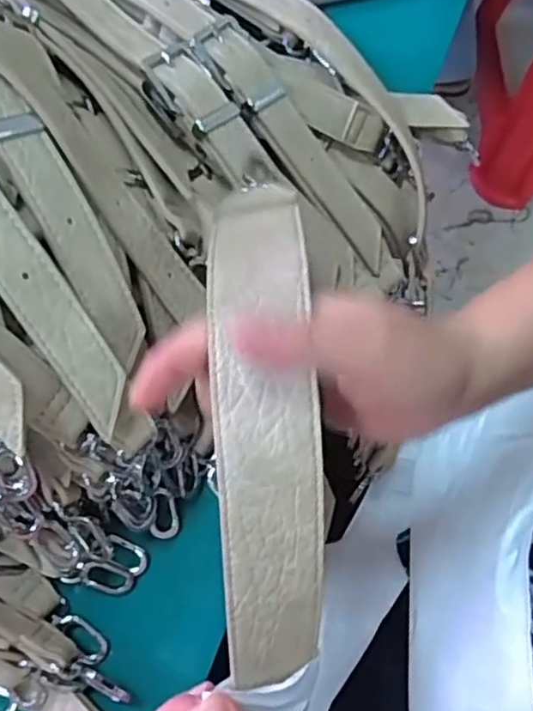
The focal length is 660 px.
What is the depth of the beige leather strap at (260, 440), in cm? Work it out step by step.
Edges: (250, 190), (285, 684)
Real size ≈ 20.6 cm
Size in pixels = √((285 − 250)² + (684 − 190)²) = 495 px
Depth = focal length × real size / size in pixels = 660 × 20.6 / 495 = 27.5 cm
